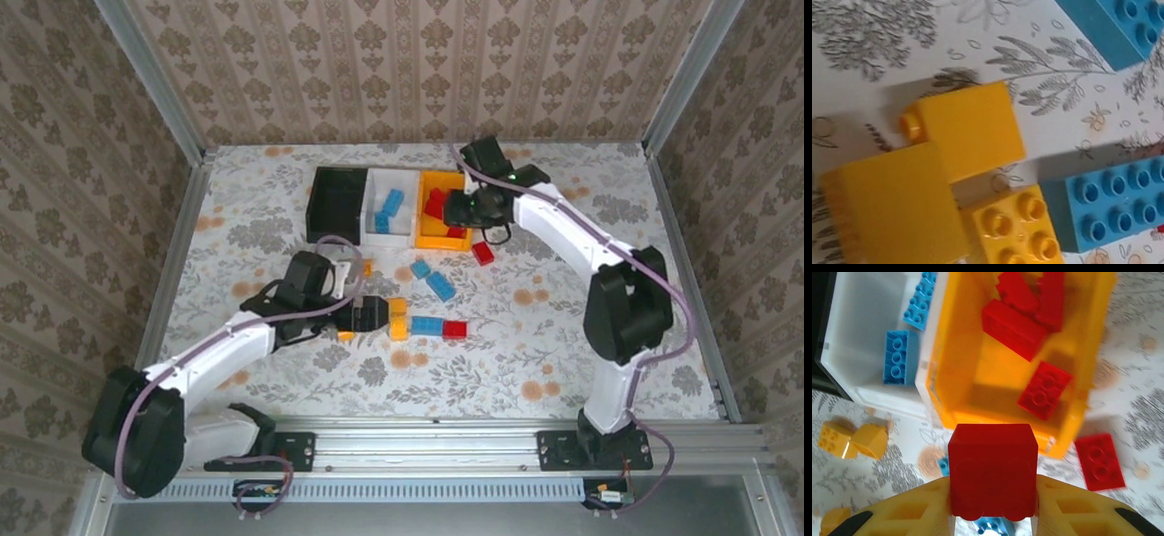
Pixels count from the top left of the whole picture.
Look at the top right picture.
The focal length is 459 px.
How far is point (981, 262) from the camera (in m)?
0.169
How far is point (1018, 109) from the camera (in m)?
0.198
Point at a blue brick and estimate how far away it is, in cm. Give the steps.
Location: (1112, 202)
Edges: (1104, 168), (1121, 238)
Size in the image = sqrt((1121 - 1104)**2 + (238 - 168)**2) = 72 px
Physical size ~ 3.1 cm
Depth = focal length * physical size / size in the image = 459 * 3.1 / 72 = 19.8 cm
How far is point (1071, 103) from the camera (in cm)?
21.4
